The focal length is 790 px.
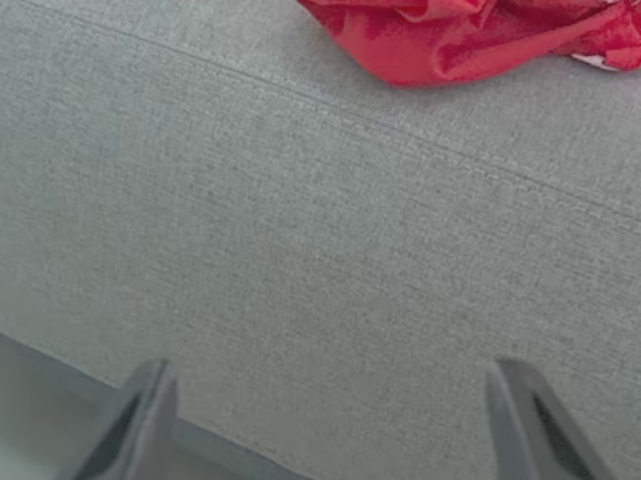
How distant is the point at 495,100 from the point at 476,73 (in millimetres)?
16

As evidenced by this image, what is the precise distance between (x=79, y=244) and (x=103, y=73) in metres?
0.09

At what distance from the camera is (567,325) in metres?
0.34

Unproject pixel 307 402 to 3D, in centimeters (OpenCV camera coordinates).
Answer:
(-0.6, 8.7, 41.0)

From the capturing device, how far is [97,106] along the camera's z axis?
0.40m

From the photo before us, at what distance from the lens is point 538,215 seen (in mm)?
345

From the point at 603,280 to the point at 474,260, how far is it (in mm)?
56

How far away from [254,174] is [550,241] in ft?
0.46

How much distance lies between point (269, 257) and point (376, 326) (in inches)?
2.48

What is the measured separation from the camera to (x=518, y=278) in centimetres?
34.6

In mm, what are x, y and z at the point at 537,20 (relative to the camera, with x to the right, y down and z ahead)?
(101, -101, 376)

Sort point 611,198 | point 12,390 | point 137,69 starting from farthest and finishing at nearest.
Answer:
point 12,390 > point 137,69 > point 611,198

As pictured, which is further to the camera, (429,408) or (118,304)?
(118,304)

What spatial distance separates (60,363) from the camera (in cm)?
51.8

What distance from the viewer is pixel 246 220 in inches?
15.16

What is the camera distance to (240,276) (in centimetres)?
39.5

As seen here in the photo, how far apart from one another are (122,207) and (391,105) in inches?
5.83

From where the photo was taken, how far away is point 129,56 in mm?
399

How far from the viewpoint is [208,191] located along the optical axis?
390mm

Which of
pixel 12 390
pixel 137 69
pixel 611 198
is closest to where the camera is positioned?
pixel 611 198

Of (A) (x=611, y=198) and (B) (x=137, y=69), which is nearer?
(A) (x=611, y=198)

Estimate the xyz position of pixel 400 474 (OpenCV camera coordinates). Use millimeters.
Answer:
(45, 127, 407)
